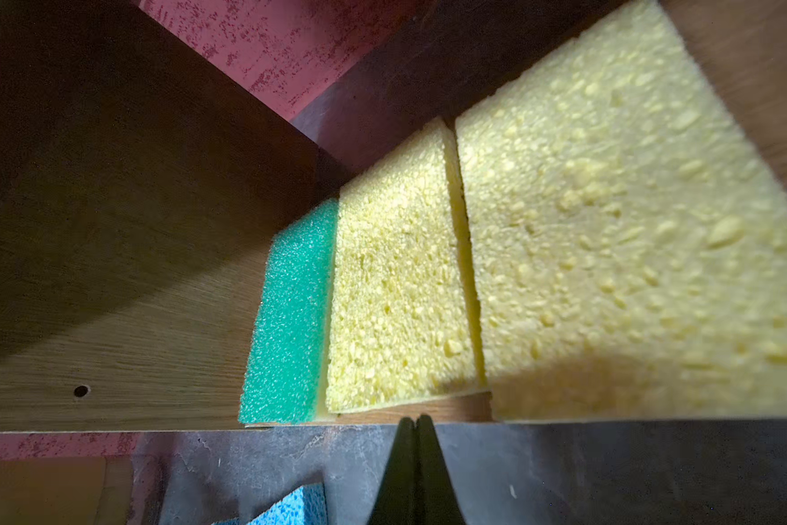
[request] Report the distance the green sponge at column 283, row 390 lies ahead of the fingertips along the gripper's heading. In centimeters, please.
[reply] Around 5.0 cm to go.
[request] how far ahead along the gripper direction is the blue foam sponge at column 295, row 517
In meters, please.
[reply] About 0.023 m along the axis.
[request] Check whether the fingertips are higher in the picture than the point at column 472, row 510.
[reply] Yes.
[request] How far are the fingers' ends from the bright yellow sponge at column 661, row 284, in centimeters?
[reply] 8.1 cm away.
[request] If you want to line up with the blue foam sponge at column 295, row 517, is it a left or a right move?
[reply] Left!
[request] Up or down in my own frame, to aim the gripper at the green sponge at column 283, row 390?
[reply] The gripper should go down.
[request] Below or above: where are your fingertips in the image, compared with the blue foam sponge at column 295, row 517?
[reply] The fingertips appear above the blue foam sponge at column 295, row 517 in the image.
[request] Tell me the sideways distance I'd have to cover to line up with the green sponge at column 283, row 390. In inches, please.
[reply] It's 2.5 in left.
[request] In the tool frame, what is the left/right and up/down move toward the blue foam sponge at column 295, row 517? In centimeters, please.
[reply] You'd move 5.8 cm left and 9.4 cm down.
